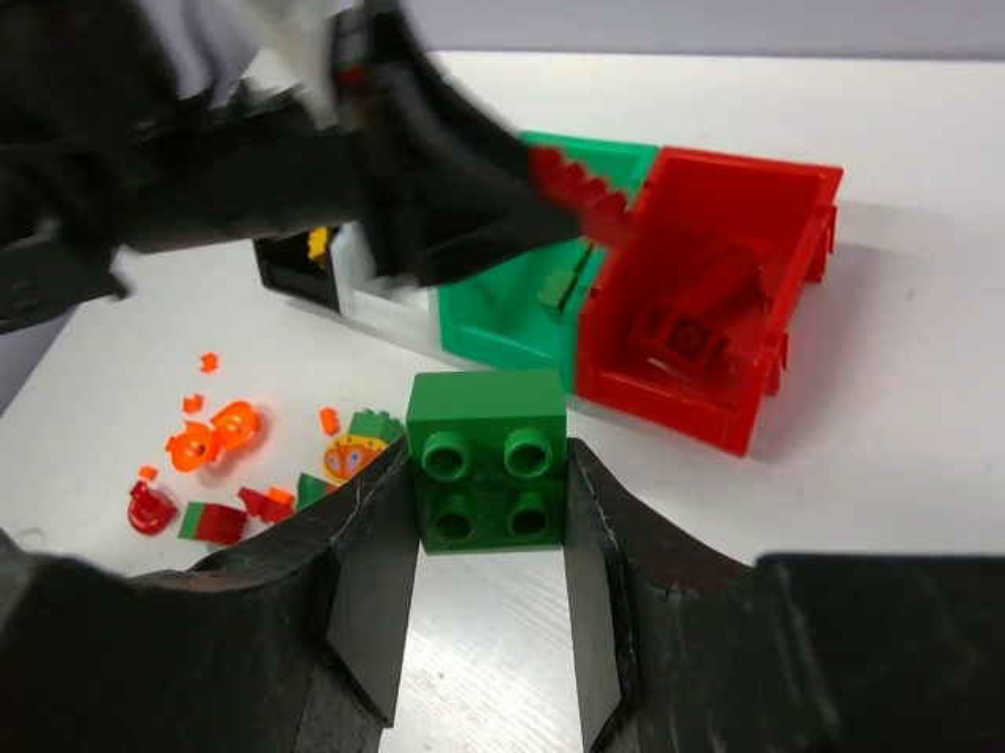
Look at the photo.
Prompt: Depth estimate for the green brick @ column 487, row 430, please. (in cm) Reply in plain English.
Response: I'd estimate 12.2 cm.

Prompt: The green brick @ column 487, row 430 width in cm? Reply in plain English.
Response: roughly 3.1 cm

